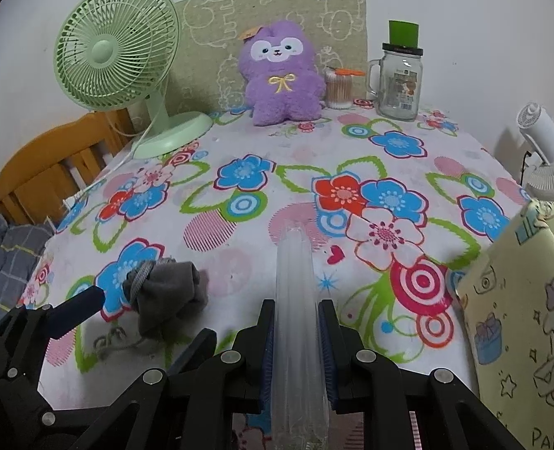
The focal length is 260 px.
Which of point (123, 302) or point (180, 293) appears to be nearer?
point (180, 293)

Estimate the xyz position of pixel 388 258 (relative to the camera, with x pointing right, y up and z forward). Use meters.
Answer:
(0.088, -0.026, 0.187)

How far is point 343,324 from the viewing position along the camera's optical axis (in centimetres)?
15.5

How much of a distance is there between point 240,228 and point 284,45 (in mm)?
346

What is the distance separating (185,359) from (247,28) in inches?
21.70

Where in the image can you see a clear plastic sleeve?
[299, 312]

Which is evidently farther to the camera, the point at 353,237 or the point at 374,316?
the point at 353,237

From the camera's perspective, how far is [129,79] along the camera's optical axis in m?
0.279

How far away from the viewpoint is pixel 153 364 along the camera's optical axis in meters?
0.148

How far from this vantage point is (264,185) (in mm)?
279

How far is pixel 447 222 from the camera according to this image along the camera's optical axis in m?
0.205

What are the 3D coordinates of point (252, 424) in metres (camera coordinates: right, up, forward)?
(-0.017, -0.114, 0.114)

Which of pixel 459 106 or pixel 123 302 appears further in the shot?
pixel 459 106

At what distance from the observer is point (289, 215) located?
0.781 ft

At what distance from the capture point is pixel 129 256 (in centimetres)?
22.9

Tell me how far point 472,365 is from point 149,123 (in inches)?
27.68

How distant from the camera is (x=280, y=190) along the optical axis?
268 mm

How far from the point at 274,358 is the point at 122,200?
0.325 meters
